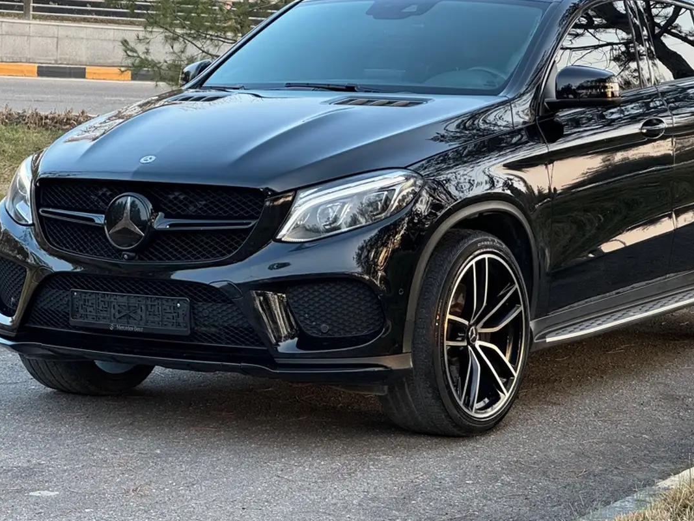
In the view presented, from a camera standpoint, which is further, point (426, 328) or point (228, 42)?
point (228, 42)

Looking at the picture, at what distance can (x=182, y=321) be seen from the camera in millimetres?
5065

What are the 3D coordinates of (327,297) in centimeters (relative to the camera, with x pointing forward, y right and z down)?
(499, -6, 12)

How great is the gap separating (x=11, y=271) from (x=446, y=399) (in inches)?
64.7

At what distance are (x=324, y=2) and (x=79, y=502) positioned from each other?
9.62 ft

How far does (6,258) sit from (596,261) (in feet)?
7.34

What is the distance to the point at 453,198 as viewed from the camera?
5.16 m

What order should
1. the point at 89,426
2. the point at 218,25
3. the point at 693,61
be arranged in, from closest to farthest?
1. the point at 89,426
2. the point at 693,61
3. the point at 218,25

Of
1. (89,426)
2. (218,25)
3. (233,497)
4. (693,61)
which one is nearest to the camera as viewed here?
(233,497)

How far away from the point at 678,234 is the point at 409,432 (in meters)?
1.73

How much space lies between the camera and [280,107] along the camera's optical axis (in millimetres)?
5614

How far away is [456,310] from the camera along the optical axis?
530 centimetres

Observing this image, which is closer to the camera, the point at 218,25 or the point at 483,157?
the point at 483,157

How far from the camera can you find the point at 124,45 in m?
15.1

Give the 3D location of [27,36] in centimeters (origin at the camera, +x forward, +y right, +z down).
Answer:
(3052, -636, -445)

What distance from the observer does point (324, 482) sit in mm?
4888

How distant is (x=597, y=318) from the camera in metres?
6.06

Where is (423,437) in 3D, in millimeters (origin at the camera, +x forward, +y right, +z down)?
(5436, 272, 628)

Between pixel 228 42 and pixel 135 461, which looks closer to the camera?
pixel 135 461

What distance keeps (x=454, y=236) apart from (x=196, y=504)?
1303 mm

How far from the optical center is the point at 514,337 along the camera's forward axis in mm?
5513

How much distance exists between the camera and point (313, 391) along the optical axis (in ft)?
20.2

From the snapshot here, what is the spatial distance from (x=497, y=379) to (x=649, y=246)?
1.19m
